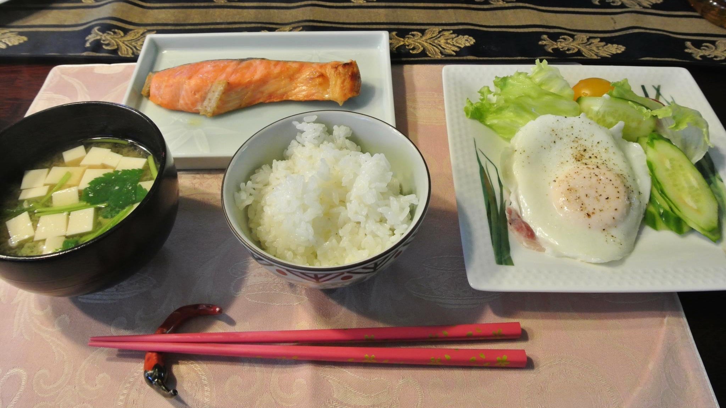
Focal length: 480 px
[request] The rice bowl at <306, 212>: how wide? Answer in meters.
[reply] 0.108 meters
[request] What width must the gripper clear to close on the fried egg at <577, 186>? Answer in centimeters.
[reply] 10.1 centimeters
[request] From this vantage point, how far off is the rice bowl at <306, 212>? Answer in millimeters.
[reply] 241 millimeters
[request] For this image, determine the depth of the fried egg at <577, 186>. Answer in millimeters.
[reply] 299 millimeters
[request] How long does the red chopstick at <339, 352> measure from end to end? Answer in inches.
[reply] 8.5 inches
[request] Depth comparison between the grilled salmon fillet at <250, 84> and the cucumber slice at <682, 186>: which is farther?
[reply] the grilled salmon fillet
